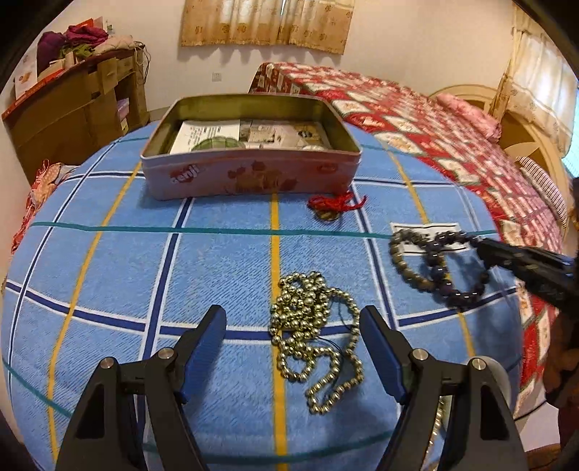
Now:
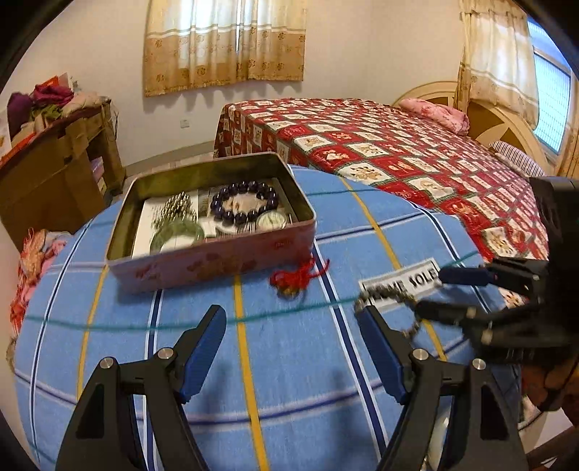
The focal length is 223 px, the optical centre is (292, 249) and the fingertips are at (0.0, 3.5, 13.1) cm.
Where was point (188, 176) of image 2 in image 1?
[233, 104]
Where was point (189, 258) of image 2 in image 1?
[233, 163]
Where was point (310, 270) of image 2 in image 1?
[347, 202]
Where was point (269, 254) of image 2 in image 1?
[311, 176]
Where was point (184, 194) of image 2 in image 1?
[225, 122]
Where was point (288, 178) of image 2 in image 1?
[333, 121]
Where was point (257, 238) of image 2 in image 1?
[305, 156]
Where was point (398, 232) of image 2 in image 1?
[429, 193]
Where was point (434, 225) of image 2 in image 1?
[461, 197]
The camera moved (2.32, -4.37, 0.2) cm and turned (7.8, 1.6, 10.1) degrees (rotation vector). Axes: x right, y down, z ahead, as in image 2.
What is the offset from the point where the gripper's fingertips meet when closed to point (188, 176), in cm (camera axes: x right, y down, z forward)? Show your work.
In image 1: (233, 104)
Lens distortion: too large to triangulate
Depth ≈ 26.6 cm
Right of the camera ≈ -13.9 cm
Down from the camera ≈ -9.9 cm
Offset = (right, down, depth) − fingertips = (-13.9, -9.9, 26.6) − (0.0, 3.5, 13.1) = (-13.9, -13.4, 13.5) cm
Between the fingers? no
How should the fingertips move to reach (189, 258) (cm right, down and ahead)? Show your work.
In image 1: (233, 163)
Lens distortion: too large to triangulate
Depth ≈ 17.0 cm
Right of the camera ≈ -8.4 cm
Down from the camera ≈ 0.7 cm
Offset = (right, down, depth) − fingertips = (-8.4, 0.7, 17.0) − (0.0, 3.5, 13.1) = (-8.4, -2.8, 3.9) cm
Between the fingers? no
